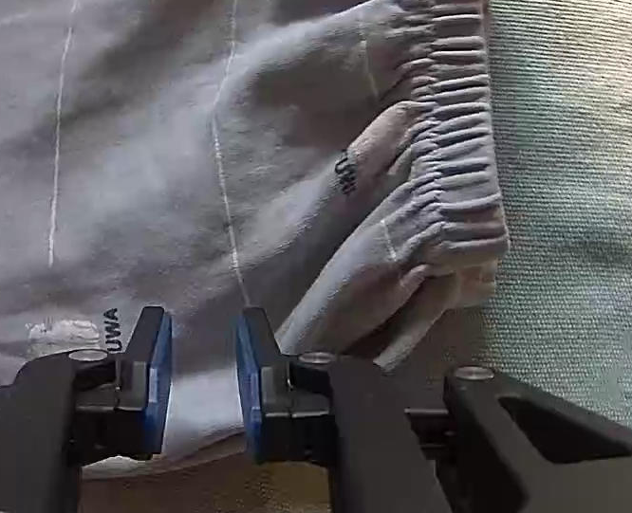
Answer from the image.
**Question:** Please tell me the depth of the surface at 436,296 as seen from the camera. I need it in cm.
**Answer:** 18.3 cm

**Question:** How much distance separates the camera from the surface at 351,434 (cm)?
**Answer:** 8.3 cm

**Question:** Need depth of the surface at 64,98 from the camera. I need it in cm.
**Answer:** 20.0 cm

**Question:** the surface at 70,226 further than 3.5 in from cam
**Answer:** Yes

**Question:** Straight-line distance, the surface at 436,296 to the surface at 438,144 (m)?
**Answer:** 0.039 m

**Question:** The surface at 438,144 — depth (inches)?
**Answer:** 7.0 in

